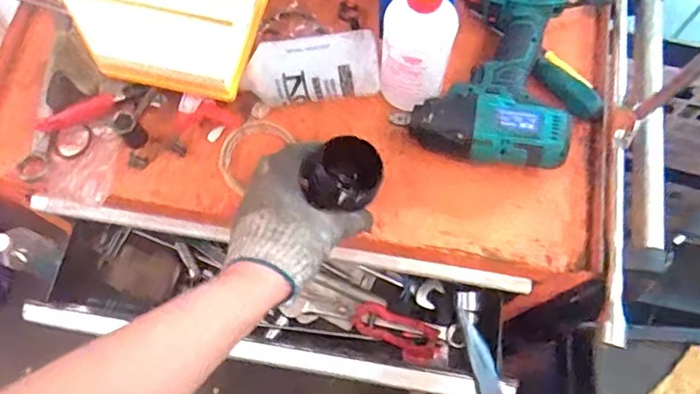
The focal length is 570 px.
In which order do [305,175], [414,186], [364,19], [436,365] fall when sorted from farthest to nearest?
[436,365]
[364,19]
[414,186]
[305,175]

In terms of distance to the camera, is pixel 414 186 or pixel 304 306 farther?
pixel 304 306

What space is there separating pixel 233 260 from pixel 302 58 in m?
0.222

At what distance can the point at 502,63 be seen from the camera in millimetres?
604

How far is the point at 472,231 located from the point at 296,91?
9.46 inches

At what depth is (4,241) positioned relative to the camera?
1420 millimetres

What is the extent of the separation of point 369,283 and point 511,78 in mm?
369

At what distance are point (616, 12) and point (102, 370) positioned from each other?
663 mm

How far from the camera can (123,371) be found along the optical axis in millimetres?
406

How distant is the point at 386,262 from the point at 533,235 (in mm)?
195

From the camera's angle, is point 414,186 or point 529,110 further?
point 414,186

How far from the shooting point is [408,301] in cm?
81.2

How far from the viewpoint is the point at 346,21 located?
68.6 centimetres

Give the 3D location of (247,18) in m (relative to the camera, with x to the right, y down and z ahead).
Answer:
(-0.110, -0.192, 0.611)

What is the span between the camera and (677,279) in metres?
1.234

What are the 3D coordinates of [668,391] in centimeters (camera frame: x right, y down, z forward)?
(33.7, 20.5, 60.2)

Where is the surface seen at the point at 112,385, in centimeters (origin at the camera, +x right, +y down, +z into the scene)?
(-16.6, 13.2, 39.8)

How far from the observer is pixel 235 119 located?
652 mm

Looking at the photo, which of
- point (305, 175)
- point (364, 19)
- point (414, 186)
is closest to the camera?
point (305, 175)

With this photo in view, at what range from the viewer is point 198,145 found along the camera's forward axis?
25.33 inches

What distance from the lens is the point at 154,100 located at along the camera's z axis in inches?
25.56

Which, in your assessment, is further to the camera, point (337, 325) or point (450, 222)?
point (337, 325)

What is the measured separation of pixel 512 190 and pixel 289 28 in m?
0.326
